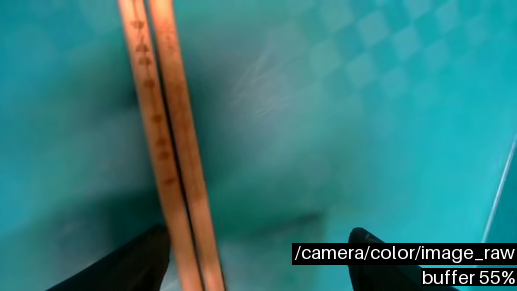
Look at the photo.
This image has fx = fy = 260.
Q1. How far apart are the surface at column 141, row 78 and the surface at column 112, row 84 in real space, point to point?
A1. Approximately 0.4 in.

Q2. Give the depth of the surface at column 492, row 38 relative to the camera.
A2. 5.0 in, roughly.

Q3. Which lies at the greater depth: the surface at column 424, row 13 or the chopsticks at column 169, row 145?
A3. The surface at column 424, row 13 is further away.

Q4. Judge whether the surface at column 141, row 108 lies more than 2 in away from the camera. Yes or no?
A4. yes

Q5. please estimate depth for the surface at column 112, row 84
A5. Approximately 3.4 in.

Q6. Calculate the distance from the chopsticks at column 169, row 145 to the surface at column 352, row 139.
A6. ~2.9 in

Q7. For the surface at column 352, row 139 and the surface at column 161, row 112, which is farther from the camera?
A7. The surface at column 352, row 139.

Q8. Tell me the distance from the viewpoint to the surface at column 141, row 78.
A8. Estimated at 3.4 in.

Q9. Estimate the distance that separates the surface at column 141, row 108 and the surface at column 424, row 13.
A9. Somewhere around 4.9 in.

